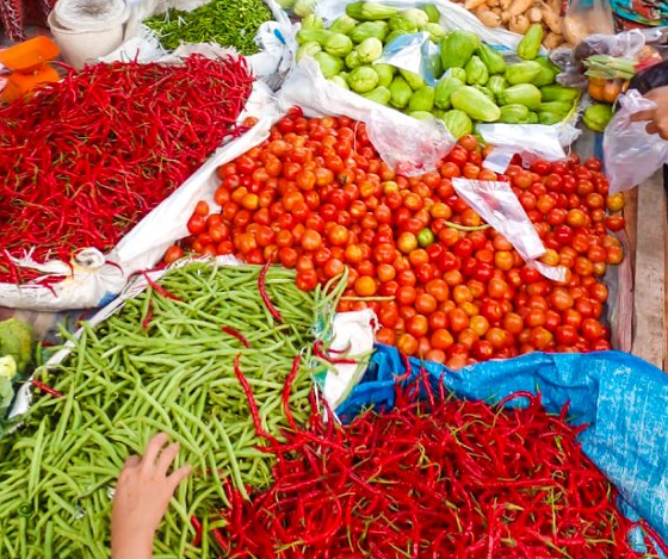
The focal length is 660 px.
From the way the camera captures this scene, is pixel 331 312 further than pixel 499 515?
Yes

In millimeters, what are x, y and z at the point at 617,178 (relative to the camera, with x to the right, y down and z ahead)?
(1390, -498, 3285)

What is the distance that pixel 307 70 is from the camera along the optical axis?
3471mm

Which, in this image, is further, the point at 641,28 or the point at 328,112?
the point at 641,28

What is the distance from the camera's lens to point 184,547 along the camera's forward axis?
1.81m

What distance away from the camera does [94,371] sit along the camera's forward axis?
7.08 feet

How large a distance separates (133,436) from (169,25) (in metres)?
2.99

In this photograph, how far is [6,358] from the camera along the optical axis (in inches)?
87.0

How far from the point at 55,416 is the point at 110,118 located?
1327mm

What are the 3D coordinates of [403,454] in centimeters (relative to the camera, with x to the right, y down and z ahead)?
(21, 54, 205)

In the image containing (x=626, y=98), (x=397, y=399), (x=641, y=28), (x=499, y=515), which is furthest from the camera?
(x=641, y=28)

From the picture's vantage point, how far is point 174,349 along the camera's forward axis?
2.22 meters

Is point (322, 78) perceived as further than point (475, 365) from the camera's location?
Yes

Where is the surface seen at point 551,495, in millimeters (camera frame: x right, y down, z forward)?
(663, 658, 2036)

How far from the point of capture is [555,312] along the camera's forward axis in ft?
9.03

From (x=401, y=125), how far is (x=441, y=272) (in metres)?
0.94

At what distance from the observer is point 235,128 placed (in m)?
3.17

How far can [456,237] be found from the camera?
9.52 ft

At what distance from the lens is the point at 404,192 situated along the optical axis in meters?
3.00

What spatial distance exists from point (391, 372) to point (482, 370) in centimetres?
33

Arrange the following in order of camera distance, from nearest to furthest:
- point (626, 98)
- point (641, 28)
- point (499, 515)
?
point (499, 515)
point (626, 98)
point (641, 28)

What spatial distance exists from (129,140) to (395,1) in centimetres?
225

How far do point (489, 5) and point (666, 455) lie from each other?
10.7 feet
